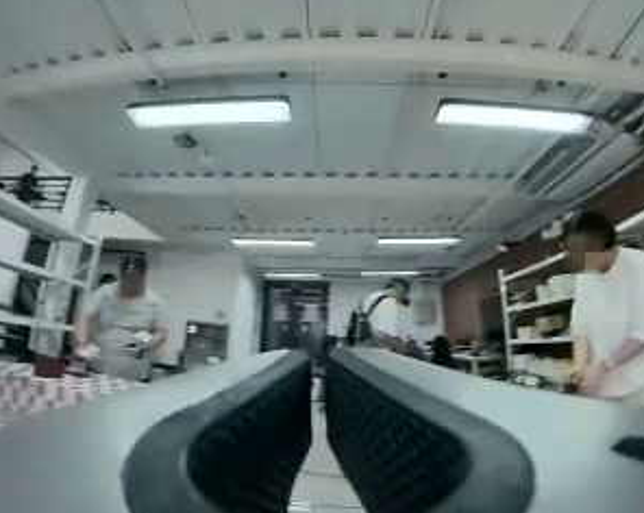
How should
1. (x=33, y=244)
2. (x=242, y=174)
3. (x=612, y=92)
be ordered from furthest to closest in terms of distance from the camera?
1. (x=33, y=244)
2. (x=242, y=174)
3. (x=612, y=92)

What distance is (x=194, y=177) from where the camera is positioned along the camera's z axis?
147.00 inches

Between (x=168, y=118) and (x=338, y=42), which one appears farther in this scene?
(x=168, y=118)

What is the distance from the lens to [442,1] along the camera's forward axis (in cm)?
147.4

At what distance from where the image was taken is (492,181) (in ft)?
12.096

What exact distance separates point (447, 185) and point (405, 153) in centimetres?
85.8

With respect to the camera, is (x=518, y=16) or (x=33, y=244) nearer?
(x=518, y=16)

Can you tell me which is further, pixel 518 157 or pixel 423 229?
pixel 423 229

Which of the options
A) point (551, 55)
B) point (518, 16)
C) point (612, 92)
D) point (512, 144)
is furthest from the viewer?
point (512, 144)

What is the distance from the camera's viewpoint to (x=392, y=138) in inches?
115.26

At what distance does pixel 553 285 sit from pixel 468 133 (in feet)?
6.377

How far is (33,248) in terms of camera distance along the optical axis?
14.224 feet

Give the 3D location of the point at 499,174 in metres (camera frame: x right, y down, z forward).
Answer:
(2.185, -0.930, 3.654)

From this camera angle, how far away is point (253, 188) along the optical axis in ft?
12.192

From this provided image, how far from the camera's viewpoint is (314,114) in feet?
8.462

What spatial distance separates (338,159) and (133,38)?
2.243 metres

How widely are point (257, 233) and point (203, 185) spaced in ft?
5.791

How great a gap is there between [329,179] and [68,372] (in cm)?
309.0

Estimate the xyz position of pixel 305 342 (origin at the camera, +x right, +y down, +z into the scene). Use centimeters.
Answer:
(-29.9, 162.2, 621.7)

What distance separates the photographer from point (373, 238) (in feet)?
18.016

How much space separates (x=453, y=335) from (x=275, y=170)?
16.016 feet

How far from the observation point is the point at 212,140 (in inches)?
115.83

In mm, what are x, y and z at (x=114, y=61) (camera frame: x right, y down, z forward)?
(-1483, -1316, 1791)
